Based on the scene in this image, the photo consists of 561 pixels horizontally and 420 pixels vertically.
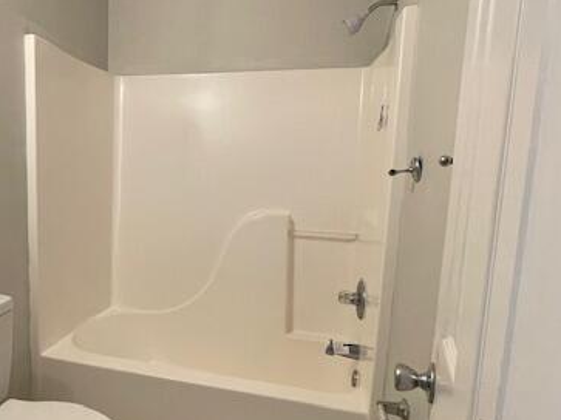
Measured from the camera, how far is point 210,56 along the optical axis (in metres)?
2.14

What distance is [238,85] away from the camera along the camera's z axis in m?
2.10

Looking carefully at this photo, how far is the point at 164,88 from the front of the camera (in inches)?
83.1

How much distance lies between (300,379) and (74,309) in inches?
45.9

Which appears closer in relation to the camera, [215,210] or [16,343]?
[16,343]

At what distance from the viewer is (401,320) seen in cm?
139

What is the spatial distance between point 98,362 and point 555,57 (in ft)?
5.47

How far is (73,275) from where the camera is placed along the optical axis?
1758 mm

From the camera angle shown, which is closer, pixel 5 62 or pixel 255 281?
pixel 5 62

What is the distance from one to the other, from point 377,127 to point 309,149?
400 mm

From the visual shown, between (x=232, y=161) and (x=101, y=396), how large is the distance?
1276 millimetres

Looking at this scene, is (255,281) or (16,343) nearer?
(16,343)

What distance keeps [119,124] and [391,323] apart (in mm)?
1661

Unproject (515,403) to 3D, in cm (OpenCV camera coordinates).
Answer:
(19, 16, 38)

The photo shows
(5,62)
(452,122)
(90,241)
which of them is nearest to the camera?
(452,122)

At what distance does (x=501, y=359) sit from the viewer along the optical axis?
1.43 ft

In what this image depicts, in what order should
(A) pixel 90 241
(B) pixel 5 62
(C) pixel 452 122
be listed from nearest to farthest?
(C) pixel 452 122 < (B) pixel 5 62 < (A) pixel 90 241

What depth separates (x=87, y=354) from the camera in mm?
1574

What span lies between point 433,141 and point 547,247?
0.89m

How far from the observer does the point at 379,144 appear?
5.77 feet

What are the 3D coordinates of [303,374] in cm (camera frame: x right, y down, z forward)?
(9, 82, 207)

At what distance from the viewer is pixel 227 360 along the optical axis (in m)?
2.07

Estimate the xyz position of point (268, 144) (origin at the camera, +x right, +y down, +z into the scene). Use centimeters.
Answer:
(-9, -34, 212)
